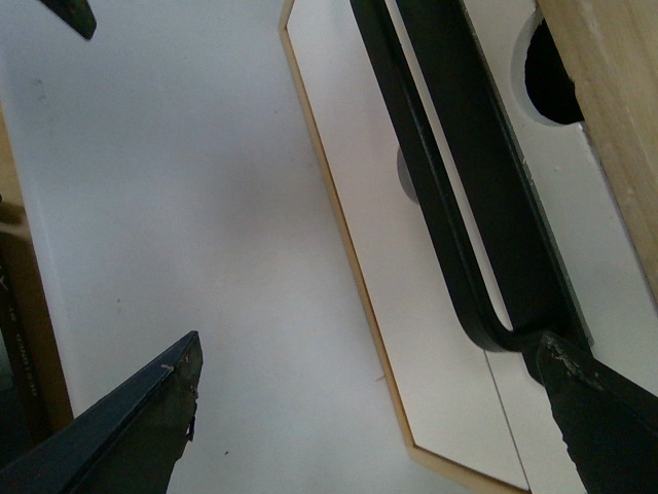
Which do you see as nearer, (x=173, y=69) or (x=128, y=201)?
(x=128, y=201)

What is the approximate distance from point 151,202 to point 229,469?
17.5 cm

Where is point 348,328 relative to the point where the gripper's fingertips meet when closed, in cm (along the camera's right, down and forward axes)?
(0.5, 3.2, 19.1)

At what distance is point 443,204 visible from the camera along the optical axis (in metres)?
0.141

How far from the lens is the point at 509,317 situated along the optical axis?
0.147 meters

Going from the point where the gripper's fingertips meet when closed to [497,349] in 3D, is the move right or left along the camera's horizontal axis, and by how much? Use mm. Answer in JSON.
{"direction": "right", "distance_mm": 50}

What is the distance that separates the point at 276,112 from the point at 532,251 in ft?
0.747

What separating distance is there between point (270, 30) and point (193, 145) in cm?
12.1

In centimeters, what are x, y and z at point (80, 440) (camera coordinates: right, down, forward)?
(-4.0, 3.0, 6.5)

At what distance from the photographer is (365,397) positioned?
28.4 cm

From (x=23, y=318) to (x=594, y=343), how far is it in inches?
36.57

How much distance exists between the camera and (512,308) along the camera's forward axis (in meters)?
0.145

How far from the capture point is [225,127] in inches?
11.65

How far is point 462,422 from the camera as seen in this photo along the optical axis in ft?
0.711

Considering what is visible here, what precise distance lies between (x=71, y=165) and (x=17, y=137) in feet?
0.110

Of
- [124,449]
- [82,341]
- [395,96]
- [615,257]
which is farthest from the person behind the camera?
[82,341]

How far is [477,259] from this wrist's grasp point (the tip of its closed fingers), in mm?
72

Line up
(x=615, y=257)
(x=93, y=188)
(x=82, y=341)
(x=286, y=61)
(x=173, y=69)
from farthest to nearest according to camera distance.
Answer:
(x=286, y=61)
(x=173, y=69)
(x=93, y=188)
(x=82, y=341)
(x=615, y=257)

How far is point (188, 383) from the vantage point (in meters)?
0.091

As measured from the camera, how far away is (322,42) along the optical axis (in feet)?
0.878

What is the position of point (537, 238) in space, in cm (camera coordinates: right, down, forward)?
(7.3, -0.5, 14.4)

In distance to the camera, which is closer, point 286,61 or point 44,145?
point 44,145

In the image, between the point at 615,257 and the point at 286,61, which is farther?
the point at 286,61

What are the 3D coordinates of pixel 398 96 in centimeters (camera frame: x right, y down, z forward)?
(2.5, -5.7, 15.0)

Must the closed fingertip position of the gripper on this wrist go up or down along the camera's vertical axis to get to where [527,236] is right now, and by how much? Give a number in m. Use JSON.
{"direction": "up", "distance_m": 0.028}

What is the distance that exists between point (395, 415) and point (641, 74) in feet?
0.791

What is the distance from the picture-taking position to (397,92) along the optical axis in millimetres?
150
